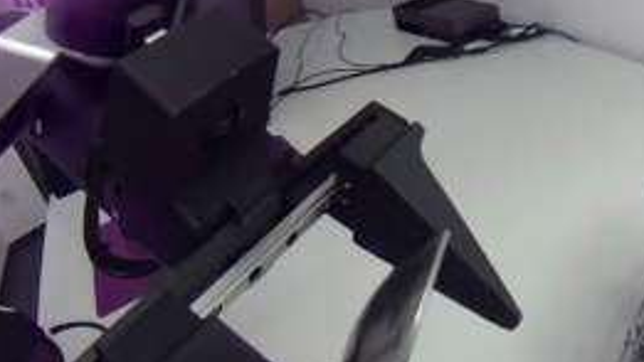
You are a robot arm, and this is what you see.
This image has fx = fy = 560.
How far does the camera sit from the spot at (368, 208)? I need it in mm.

209

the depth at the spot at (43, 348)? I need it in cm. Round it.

39

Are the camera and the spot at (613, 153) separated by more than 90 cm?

Nope

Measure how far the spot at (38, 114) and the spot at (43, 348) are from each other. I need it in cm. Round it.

26

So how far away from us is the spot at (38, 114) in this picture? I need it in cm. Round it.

22

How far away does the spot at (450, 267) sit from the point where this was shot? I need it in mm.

195

